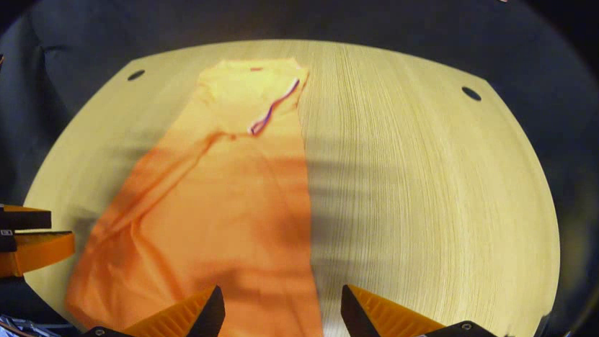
Checking the spot at [234, 281] against the spot at [230, 63], the one with less depth is the spot at [234, 281].
The camera sees the spot at [312, 140] at a depth of 28.0 cm.
The spot at [183, 34] lies at a distance from the spot at [180, 62] of about 12.7 cm.
